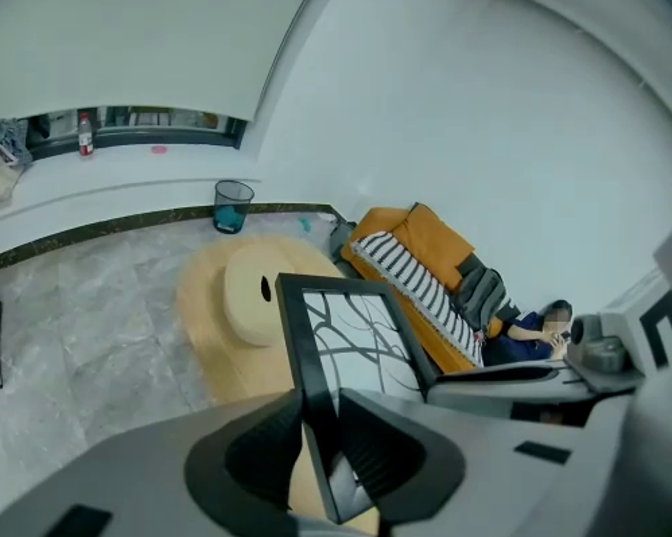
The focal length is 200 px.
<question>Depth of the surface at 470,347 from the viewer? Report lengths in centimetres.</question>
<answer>100.8 cm.</answer>
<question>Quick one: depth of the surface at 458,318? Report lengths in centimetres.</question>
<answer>113.2 cm.</answer>
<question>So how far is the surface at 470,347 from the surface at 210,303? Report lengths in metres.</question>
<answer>1.275 m.</answer>
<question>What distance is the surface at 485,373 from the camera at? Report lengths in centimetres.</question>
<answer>13.2 cm.</answer>
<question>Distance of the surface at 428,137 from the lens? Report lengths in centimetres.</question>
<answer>136.2 cm.</answer>
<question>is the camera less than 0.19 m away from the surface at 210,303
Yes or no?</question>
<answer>No.</answer>
